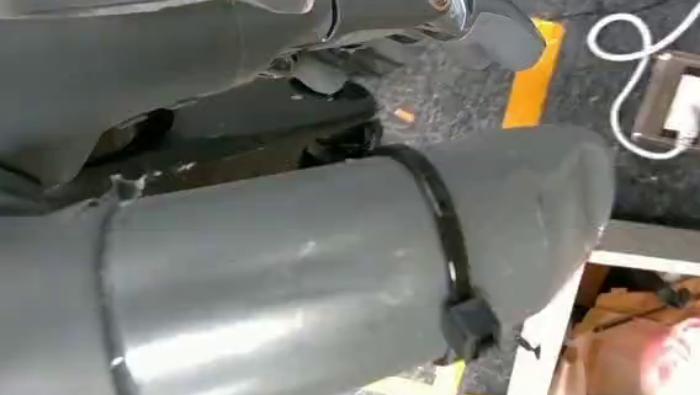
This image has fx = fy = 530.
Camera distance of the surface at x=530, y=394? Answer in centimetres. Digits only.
72.5
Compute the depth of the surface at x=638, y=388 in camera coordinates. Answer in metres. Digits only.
0.743
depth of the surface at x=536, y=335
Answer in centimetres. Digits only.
70.2
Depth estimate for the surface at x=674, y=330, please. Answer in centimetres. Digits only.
70.2
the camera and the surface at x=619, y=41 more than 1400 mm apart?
no
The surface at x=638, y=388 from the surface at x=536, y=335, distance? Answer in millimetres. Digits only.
204
